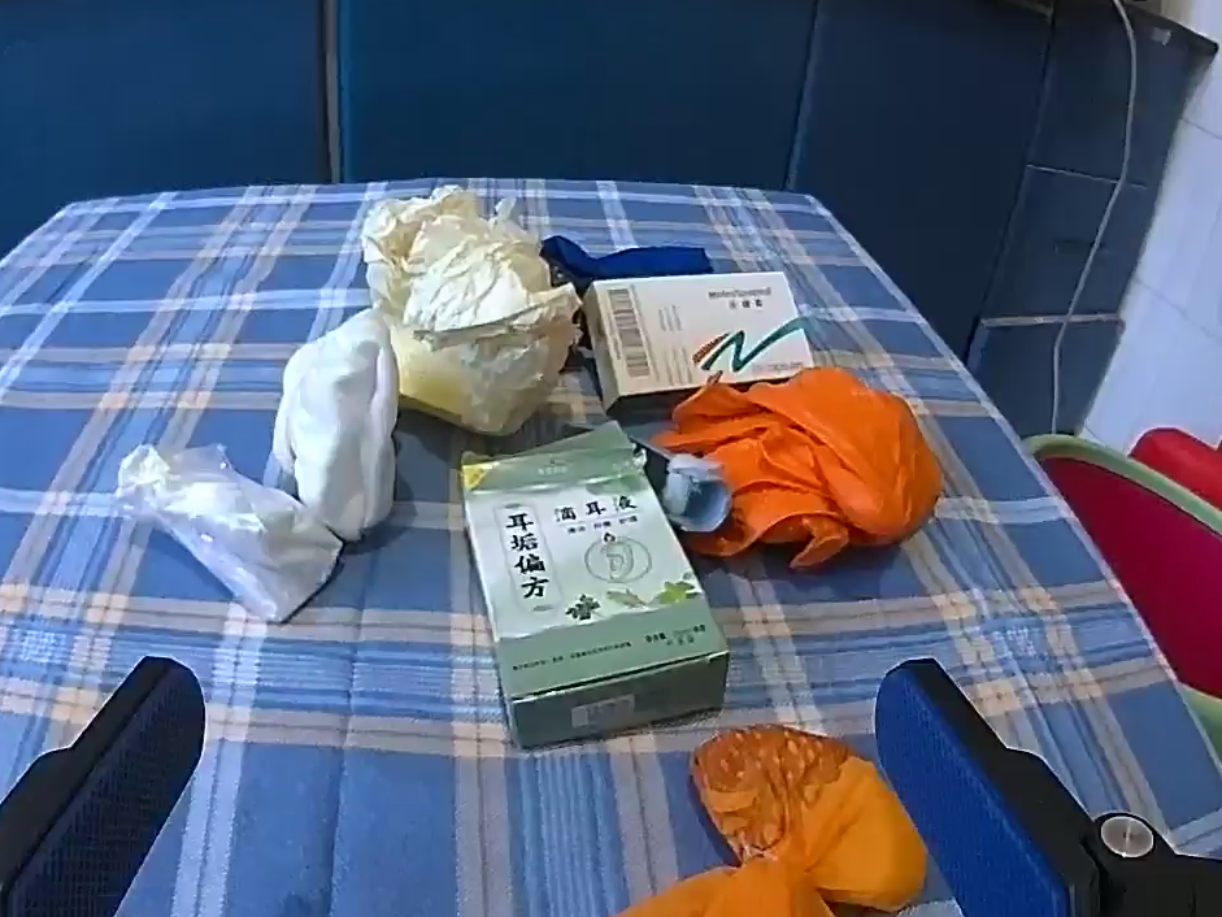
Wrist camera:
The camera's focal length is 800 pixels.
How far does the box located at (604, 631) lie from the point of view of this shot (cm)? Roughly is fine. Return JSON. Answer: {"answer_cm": 20}
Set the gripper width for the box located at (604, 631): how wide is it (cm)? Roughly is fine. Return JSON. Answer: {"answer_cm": 6}
